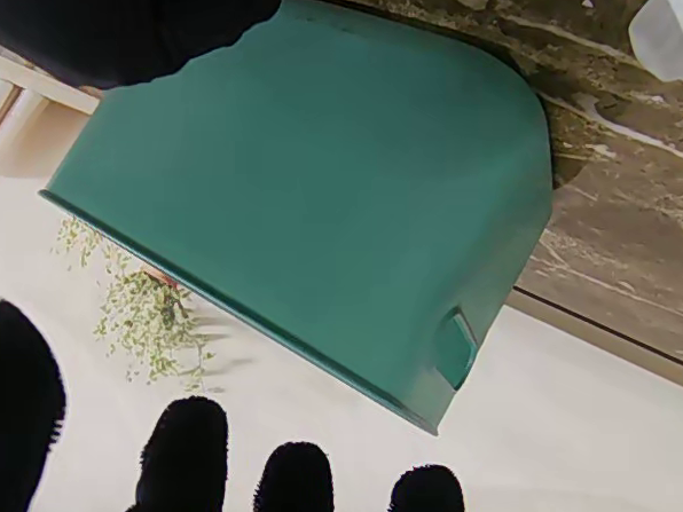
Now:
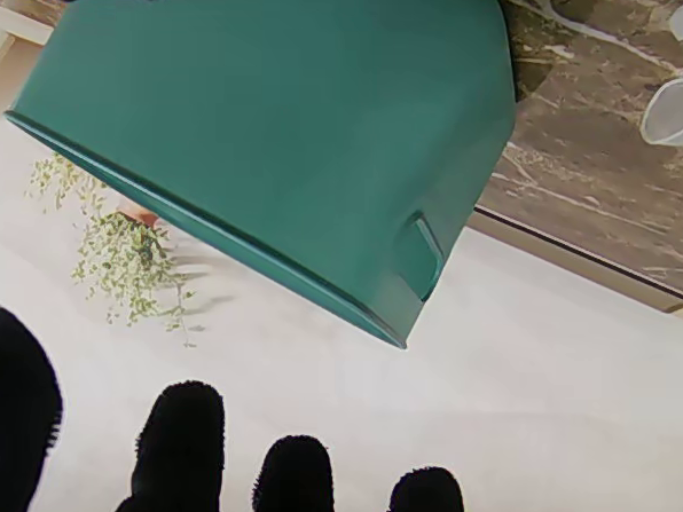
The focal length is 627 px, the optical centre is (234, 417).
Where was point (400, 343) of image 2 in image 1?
[432, 430]
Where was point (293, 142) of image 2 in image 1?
[331, 237]
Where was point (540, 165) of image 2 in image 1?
[573, 250]
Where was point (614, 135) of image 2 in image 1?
[654, 229]
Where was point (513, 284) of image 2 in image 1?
[540, 358]
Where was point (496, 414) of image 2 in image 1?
[522, 490]
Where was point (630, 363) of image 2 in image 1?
[662, 444]
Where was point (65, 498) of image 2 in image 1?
out of view
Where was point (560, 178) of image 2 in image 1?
[594, 263]
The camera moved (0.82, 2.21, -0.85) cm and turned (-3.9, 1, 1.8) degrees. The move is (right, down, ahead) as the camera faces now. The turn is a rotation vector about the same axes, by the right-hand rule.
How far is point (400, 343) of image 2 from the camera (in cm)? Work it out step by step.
Match in image 1: (432, 430)
Lens distortion: small
Without the rotation = (432, 430) rotated by (3.9, -1, -1.8) degrees = (420, 381)
Shift in y = 381 − 343 = 38 px
Pixels from centre = 381 − 417 = -36 px
Depth = (focal length × move down − pixels from centre × move ahead) / shift = (627 × 2.21 − (-36) × (-0.85)) / 38 = (1385.67 − 30.6) / 38 = 1355.07 / 38 = 35.7 cm
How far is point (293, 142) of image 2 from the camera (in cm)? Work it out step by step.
Match in image 1: (331, 237)
Lens distortion: small
Without the rotation = (331, 237) rotated by (3.9, -1, -1.8) degrees = (315, 187)
Shift in y = 187 − 142 = 45 px
Pixels from centre = 187 − 417 = -230 px
Depth = (focal length × move down − pixels from centre × move ahead) / shift = (627 × 2.21 − (-230) × (-0.85)) / 45 = (1385.67 − 195.5) / 45 = 1190.17 / 45 = 26.4 cm
